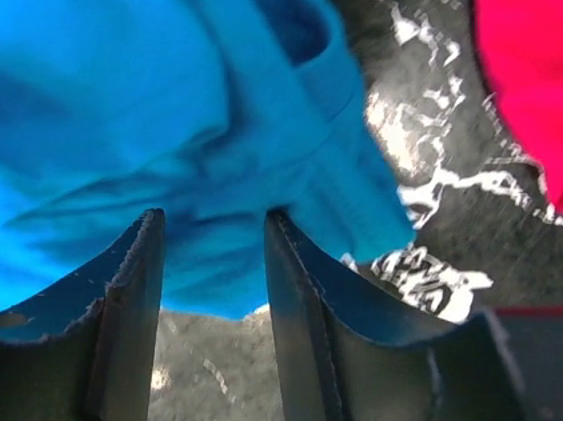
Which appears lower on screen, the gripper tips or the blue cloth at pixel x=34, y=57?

The gripper tips

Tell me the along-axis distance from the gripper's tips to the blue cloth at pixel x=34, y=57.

1.3 inches

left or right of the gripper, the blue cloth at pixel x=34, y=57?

Left

